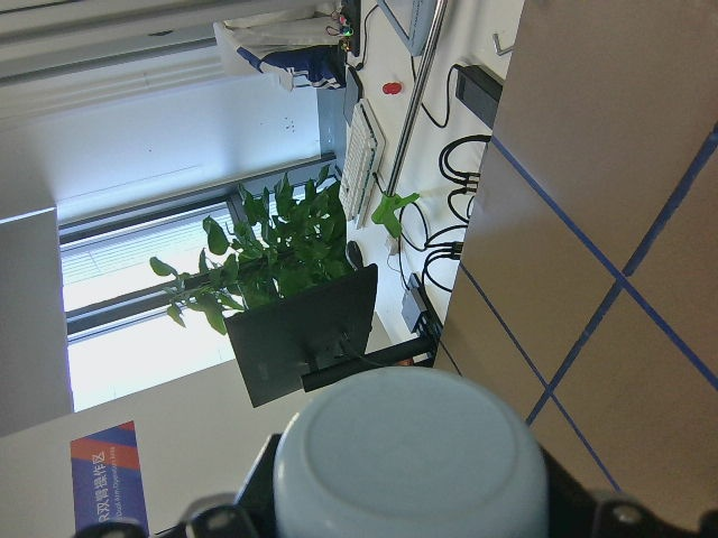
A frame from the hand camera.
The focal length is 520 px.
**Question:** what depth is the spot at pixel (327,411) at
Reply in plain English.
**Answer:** The z-distance from the camera to the spot at pixel (327,411) is 128 mm.

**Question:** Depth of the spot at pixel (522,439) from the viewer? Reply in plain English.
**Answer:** Measured from the camera, the spot at pixel (522,439) is 118 mm away.

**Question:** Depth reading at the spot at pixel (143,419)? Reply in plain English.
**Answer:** From the lens, the spot at pixel (143,419) is about 2562 mm away.

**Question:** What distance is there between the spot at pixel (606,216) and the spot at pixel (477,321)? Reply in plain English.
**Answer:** The straight-line distance between the spot at pixel (606,216) and the spot at pixel (477,321) is 363 mm.

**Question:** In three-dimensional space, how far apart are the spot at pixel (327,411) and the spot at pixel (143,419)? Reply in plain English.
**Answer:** The actual distance between the spot at pixel (327,411) and the spot at pixel (143,419) is close to 2748 mm.

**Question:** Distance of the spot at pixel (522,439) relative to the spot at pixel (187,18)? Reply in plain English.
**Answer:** Measured in 3D, the distance from the spot at pixel (187,18) to the spot at pixel (522,439) is 363 mm.

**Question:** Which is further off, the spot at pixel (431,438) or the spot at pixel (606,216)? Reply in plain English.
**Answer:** Seen from the camera, of the spot at pixel (431,438) and the spot at pixel (606,216) the further one is the spot at pixel (606,216).

